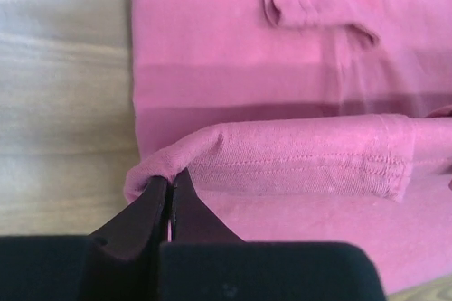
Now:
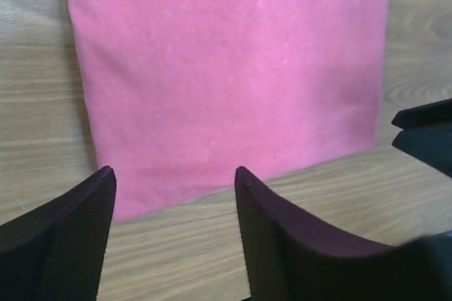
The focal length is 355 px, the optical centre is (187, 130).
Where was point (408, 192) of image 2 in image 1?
out of view
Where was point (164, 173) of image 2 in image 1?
out of view
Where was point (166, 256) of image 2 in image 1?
out of view
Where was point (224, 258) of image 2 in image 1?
out of view
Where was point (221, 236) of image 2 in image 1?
out of view
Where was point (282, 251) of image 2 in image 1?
on the gripper
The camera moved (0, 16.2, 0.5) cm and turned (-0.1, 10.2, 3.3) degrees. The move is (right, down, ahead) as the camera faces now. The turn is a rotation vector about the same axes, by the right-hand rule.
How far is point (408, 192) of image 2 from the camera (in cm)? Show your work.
Same point in image 1: out of view, so can't triangulate
Estimated depth ≈ 40.3 cm
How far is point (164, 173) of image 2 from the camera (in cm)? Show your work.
Same point in image 1: out of view, so can't triangulate
Estimated depth ≈ 24.8 cm
